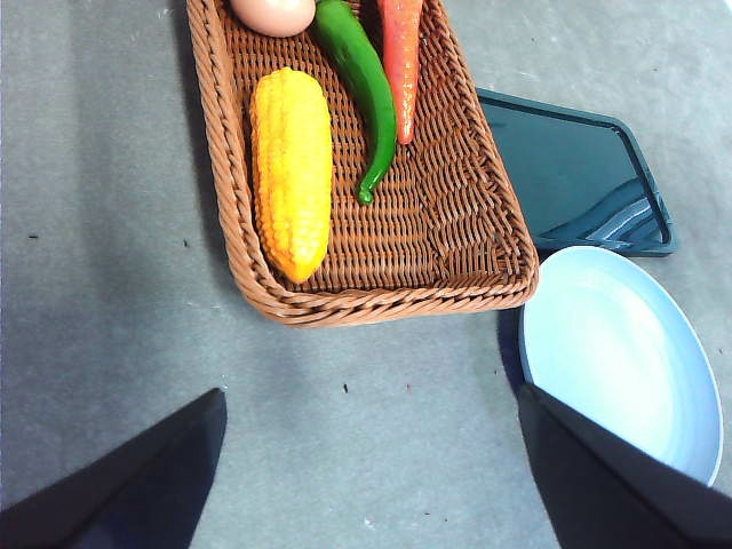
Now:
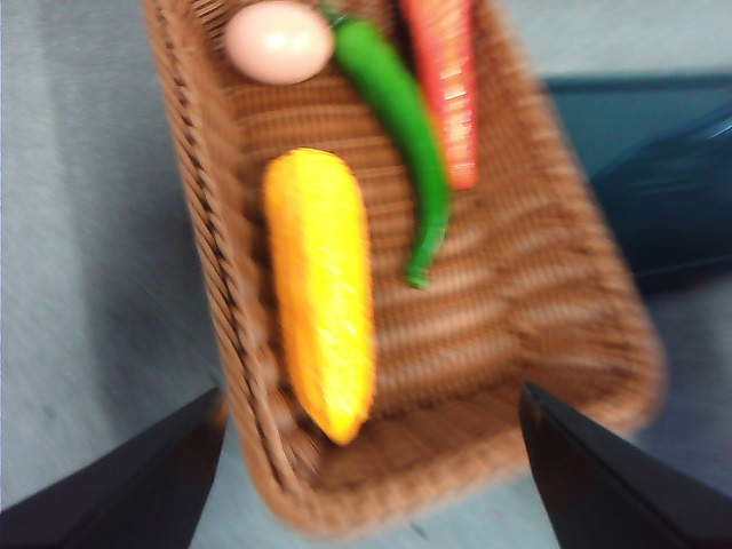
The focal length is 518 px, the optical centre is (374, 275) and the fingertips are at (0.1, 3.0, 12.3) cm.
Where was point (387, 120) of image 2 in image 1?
[350, 77]
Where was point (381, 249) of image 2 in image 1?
[338, 174]
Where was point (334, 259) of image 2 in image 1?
[309, 144]
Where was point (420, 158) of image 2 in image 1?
[374, 108]
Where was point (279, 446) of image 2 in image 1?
[259, 253]
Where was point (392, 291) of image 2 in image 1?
[345, 205]
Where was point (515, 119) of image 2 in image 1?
[450, 91]
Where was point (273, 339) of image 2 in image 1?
[253, 198]
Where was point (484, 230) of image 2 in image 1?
[417, 176]
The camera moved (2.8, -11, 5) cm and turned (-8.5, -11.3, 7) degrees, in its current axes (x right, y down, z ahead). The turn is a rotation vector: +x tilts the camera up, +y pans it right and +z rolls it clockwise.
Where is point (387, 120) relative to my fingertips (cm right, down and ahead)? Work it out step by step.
In image 1: (350, 77)
Lens distortion: small
Corrected for the turn = (350, 77) rotated by (8.5, 11.3, -7) degrees = (424, -20)
Disparity in y = -20 - 120 = -140 px
Pixels from centre = -20 - 275 = -295 px
Depth = (focal length × move down - pixels from centre × move ahead) / disparity = (518 × (-11) - (-295) × 5) / (-140) = (-5698 - (-1475)) / (-140) = -4223 / (-140) = 30.2 cm
Right of the camera = (x - centre x) × depth / focal length = (387 - 374) × 30.2 / 518 = 0.8 cm
Down from the camera = (y - centre y) × depth / focal length = (120 - 275) × 30.2 / 518 = -9.0 cm
Offset = (right, down, depth) - fingertips = (0.8, -9.0, 30.2) - (0.1, 3.0, 12.3) = (0.7, -12.0, 17.9) cm
Between the fingers? no
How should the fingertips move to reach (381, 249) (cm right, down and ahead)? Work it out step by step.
In image 1: (338, 174)
Lens distortion: small
Corrected for the turn = (338, 174) rotated by (8.5, 11.3, -7) degrees = (424, 90)
Disparity in y = 90 - 249 = -159 px
Pixels from centre = 90 - 275 = -185 px
Depth = (focal length × move down - pixels from centre × move ahead) / disparity = (518 × (-11) - (-185) × 5) / (-159) = (-5698 - (-925)) / (-159) = -4773 / (-159) = 30.0 cm
Right of the camera = (x - centre x) × depth / focal length = (381 - 374) × 30.0 / 518 = 0.4 cm
Down from the camera = (y - centre y) × depth / focal length = (249 - 275) × 30.0 / 518 = -1.5 cm
Offset = (right, down, depth) - fingertips = (0.4, -1.5, 30.0) - (0.1, 3.0, 12.3) = (0.3, -4.5, 17.7) cm
Between the fingers? no
